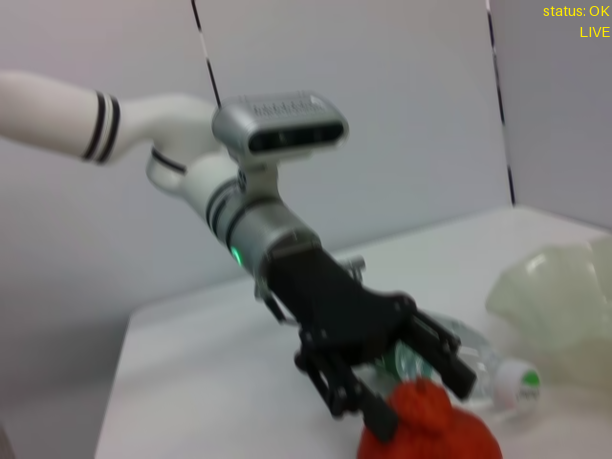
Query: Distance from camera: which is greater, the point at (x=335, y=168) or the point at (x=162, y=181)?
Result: The point at (x=335, y=168).
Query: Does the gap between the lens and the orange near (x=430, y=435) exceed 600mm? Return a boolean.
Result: False
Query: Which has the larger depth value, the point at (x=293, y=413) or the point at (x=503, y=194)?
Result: The point at (x=503, y=194).
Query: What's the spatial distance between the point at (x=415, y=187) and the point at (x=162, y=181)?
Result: 466mm.
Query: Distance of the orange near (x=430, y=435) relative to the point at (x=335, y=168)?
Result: 579mm.
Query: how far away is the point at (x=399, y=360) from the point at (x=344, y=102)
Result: 478mm.
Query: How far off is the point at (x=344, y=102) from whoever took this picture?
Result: 832mm.
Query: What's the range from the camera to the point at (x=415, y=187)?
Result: 883mm.
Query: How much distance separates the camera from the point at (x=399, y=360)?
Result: 449mm.
